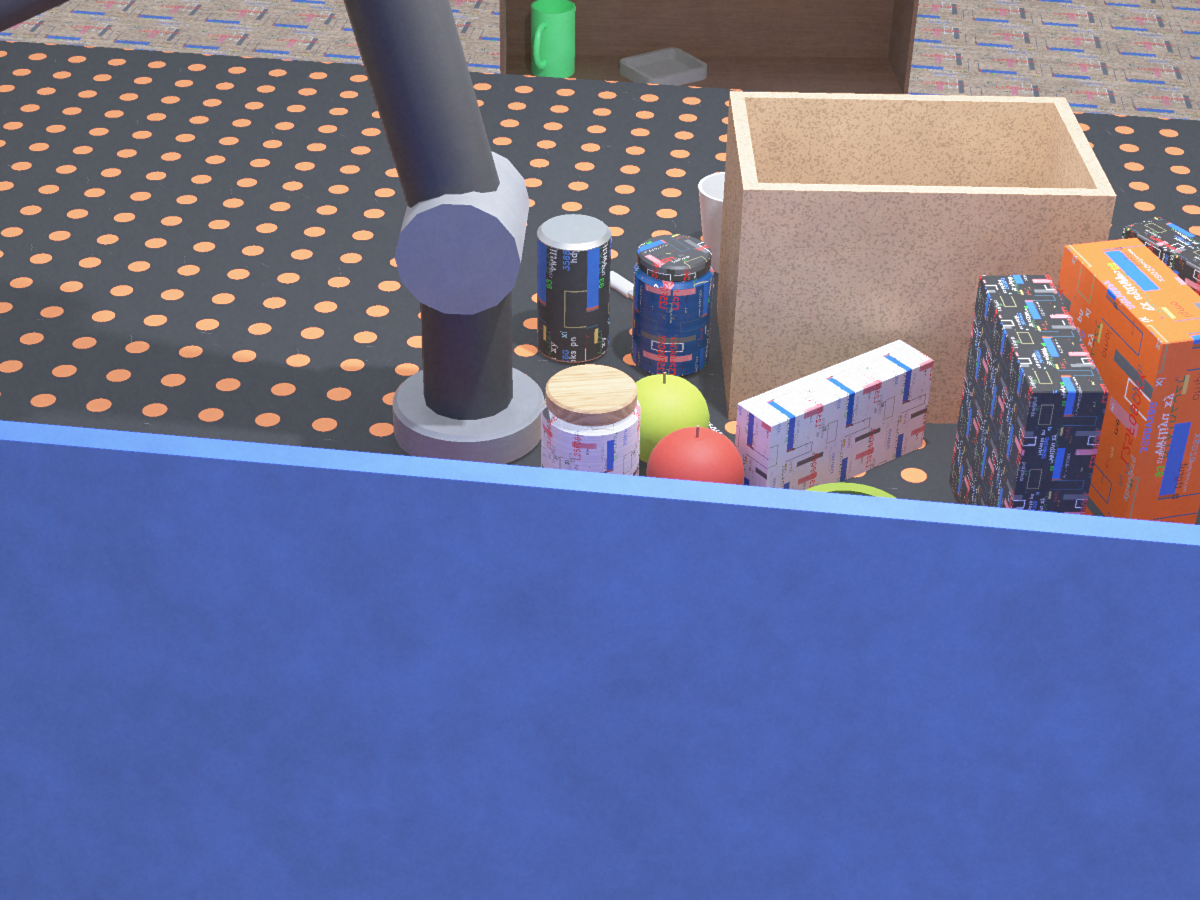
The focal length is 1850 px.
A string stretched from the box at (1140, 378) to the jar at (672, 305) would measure 43 cm.
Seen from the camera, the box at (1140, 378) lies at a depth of 135 cm.
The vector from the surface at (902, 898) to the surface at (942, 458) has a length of 45 cm.
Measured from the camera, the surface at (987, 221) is 150 cm away.
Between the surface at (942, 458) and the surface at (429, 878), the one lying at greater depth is the surface at (942, 458).
